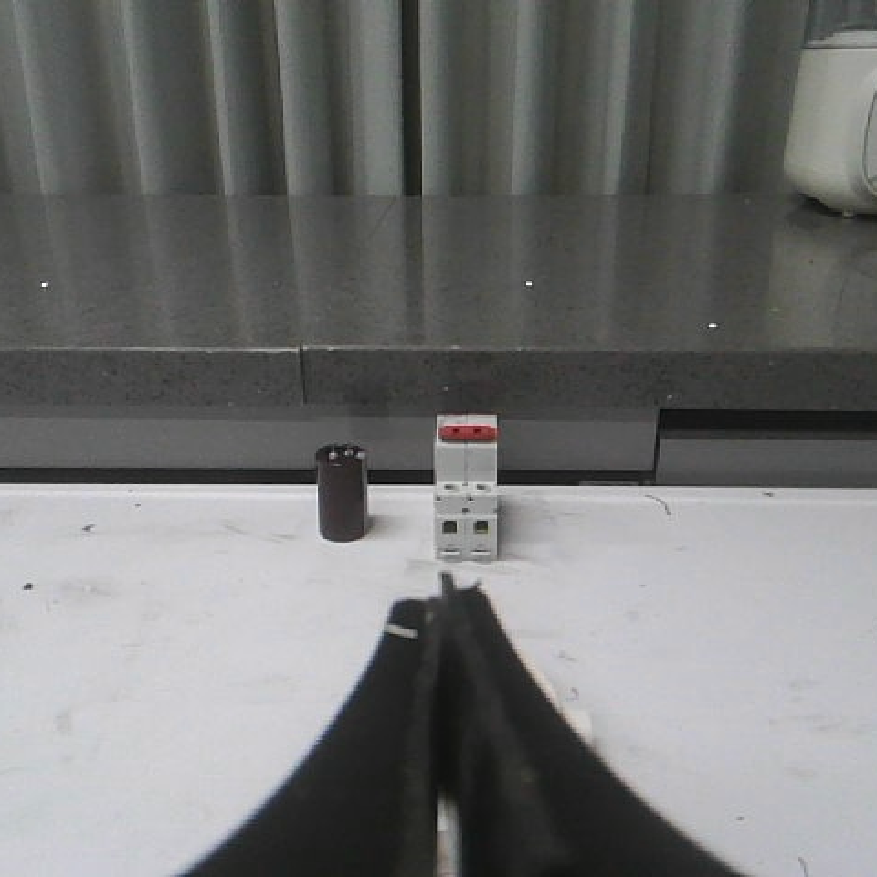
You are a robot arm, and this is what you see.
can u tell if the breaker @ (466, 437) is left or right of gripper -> Right.
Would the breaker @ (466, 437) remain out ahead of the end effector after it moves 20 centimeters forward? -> Yes.
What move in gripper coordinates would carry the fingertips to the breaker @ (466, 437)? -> 1.6 centimeters to the right, 11.4 centimeters down, 36.4 centimeters forward.
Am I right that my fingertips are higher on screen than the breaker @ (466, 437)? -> No.
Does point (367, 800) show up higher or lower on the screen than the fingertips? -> Lower.
